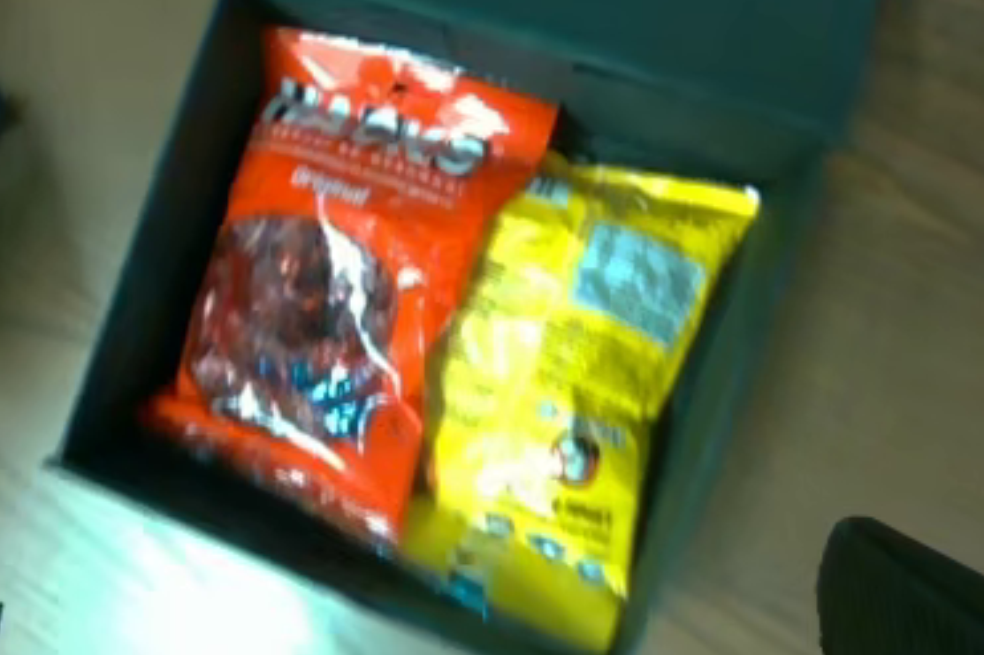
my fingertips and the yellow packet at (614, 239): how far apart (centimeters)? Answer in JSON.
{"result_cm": 21.7}

